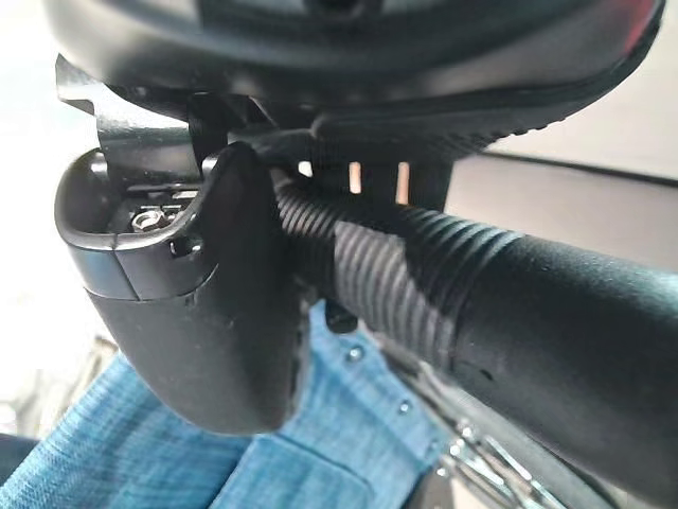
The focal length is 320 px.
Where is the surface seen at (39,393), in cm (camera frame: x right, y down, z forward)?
(-59.2, 25.8, 62.8)

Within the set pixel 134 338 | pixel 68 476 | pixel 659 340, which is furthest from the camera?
pixel 68 476

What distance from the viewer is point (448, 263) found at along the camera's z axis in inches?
2.52

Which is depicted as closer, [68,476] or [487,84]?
[487,84]

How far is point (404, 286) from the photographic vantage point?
0.225ft

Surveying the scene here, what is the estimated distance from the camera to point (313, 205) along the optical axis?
8.6cm

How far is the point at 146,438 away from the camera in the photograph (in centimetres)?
11.6

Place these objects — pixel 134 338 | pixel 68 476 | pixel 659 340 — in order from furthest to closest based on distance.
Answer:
pixel 68 476
pixel 134 338
pixel 659 340

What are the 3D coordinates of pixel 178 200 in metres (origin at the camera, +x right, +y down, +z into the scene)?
(-0.031, -0.012, 0.063)

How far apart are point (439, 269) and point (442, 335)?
1.3cm

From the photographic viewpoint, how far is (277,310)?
0.081m

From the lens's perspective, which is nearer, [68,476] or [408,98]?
[408,98]

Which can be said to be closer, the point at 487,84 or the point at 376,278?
the point at 487,84

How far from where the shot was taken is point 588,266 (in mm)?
56

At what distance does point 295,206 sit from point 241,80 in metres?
0.040

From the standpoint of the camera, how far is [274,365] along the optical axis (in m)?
0.086

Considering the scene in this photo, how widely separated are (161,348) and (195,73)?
0.181ft

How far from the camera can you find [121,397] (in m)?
0.109

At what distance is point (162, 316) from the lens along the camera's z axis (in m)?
0.064

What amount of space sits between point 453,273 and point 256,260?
42 millimetres

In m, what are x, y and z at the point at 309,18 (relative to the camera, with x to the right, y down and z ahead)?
(-0.004, -0.032, 0.042)

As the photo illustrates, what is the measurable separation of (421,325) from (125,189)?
6.6 cm
